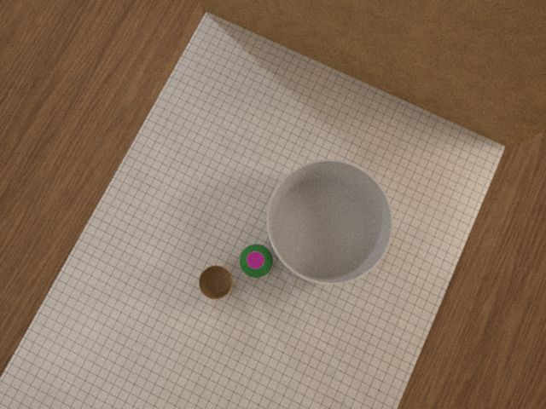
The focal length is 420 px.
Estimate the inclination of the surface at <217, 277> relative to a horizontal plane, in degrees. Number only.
0
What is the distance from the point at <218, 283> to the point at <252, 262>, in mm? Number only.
155
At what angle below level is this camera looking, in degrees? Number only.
81
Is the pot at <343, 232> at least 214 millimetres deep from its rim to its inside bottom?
No.
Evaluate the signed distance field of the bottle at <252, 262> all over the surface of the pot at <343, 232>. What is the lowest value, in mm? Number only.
7
